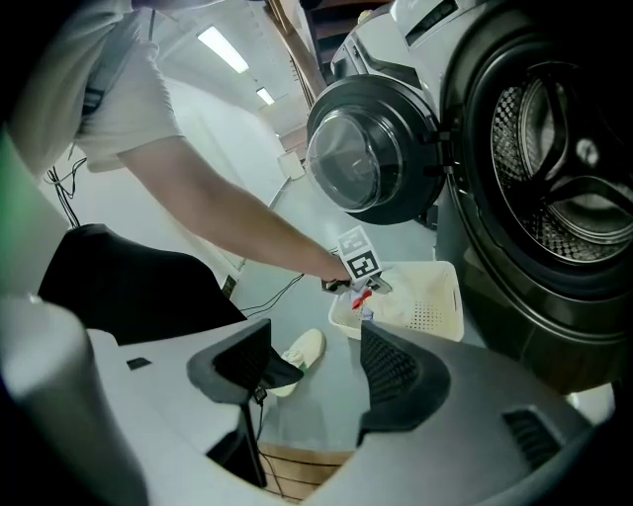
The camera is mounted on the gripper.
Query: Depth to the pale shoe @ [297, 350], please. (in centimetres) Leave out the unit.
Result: 45.3
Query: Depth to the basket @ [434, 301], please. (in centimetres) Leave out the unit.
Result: 40.3
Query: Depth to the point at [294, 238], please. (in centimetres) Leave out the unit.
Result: 27.4
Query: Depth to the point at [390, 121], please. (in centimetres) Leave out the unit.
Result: 24.0
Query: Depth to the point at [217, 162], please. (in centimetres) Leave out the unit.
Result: 114.3
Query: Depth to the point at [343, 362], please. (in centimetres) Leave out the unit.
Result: 42.4
